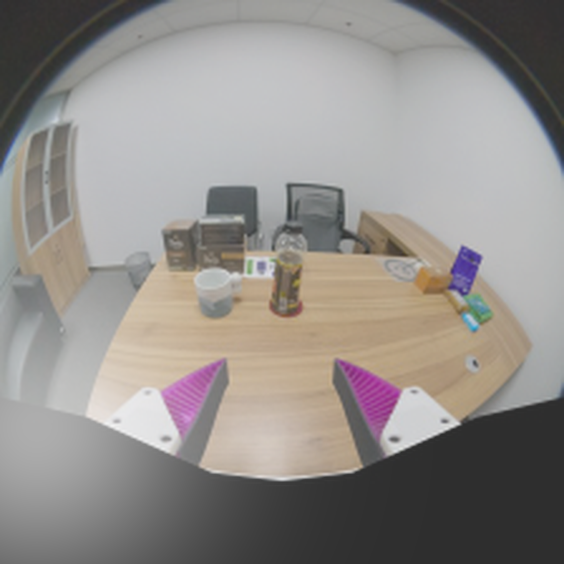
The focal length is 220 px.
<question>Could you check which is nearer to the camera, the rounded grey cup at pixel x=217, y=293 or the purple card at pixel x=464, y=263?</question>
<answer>rounded grey cup</answer>
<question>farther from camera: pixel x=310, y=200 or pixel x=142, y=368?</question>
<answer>pixel x=310, y=200</answer>
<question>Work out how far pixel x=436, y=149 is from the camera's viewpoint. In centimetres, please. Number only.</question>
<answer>109</answer>
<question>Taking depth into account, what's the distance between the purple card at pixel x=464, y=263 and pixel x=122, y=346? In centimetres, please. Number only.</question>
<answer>117</answer>
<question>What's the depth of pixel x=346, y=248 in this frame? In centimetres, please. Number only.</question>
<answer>215</answer>
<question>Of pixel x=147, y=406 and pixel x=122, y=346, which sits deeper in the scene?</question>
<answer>pixel x=122, y=346</answer>
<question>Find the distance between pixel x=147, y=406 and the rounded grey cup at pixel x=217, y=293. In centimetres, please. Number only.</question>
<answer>42</answer>
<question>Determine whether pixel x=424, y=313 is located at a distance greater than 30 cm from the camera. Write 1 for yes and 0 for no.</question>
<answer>1</answer>
